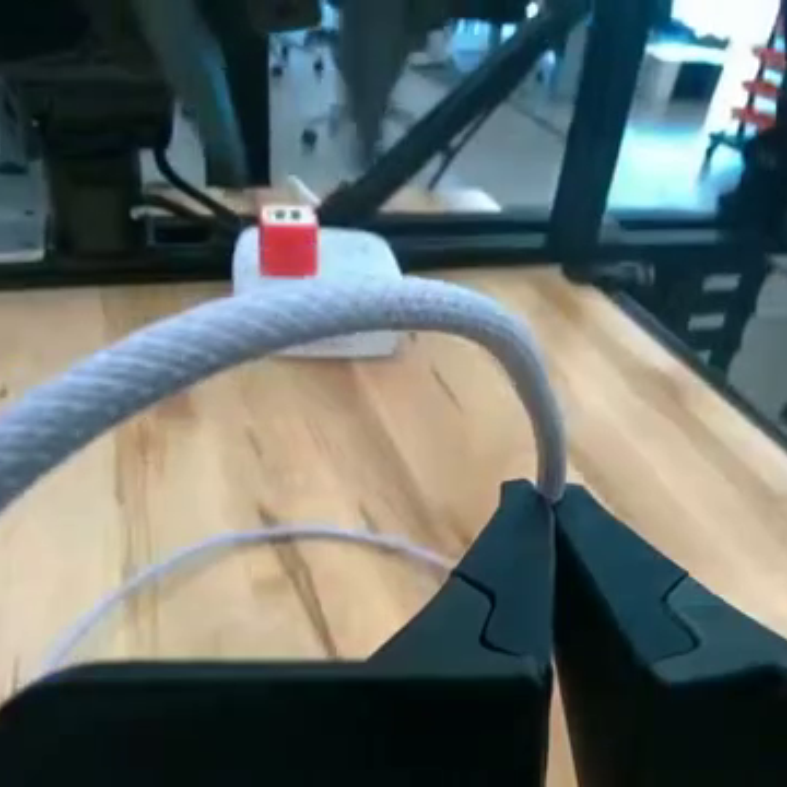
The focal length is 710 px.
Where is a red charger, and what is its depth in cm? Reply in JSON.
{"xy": [287, 219], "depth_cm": 41.3}
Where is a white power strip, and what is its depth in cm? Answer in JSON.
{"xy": [355, 252], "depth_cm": 46.7}
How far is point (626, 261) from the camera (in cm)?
64.2
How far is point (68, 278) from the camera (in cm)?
45.0
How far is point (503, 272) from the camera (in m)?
0.58
